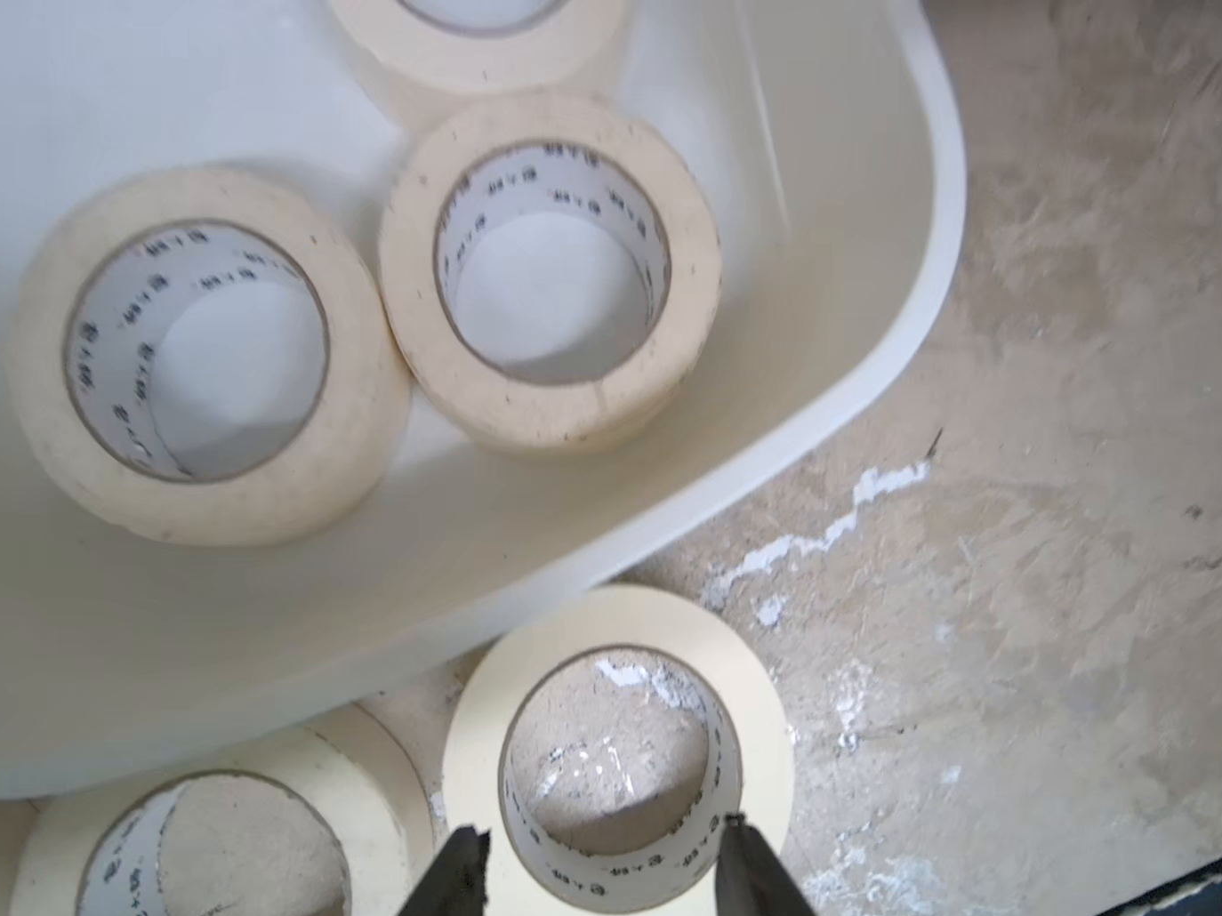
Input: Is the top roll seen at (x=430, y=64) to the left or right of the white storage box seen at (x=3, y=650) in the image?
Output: right
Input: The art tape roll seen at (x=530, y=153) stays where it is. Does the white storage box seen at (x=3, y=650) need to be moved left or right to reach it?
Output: right
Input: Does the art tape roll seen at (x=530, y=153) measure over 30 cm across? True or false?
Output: false
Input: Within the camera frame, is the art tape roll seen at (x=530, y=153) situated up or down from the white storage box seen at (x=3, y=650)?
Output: up
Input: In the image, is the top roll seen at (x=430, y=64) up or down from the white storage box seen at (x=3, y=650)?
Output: up
